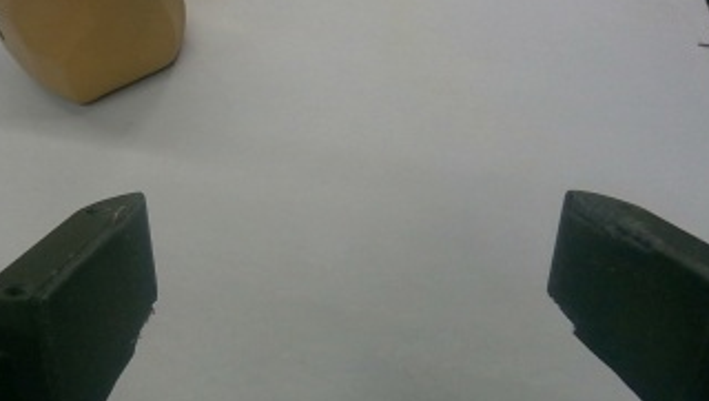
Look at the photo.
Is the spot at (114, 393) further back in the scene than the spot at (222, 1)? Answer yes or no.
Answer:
no
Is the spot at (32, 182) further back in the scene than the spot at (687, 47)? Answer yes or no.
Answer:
no
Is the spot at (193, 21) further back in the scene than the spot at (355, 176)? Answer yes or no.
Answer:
yes
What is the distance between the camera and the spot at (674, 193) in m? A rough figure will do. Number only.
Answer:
0.17
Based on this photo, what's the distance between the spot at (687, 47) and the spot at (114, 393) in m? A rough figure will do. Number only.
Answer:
0.26
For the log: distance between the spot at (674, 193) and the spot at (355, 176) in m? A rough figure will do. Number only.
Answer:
0.11
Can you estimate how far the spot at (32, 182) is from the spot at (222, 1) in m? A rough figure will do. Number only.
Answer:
0.13
